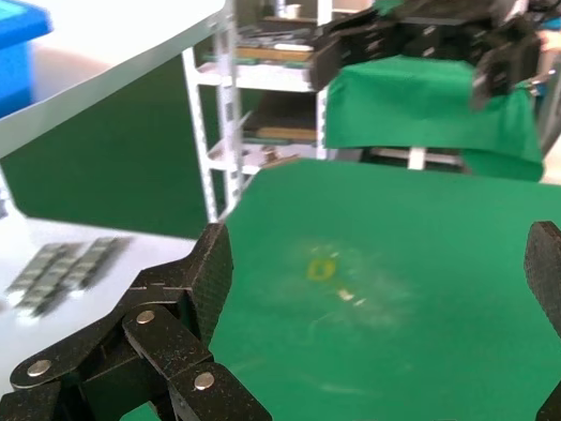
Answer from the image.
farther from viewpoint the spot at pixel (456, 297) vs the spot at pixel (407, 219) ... the spot at pixel (407, 219)
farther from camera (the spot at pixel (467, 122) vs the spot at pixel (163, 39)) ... the spot at pixel (467, 122)
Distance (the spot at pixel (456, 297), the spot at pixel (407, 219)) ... 6.4 inches
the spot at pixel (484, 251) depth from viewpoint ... 24.1 inches
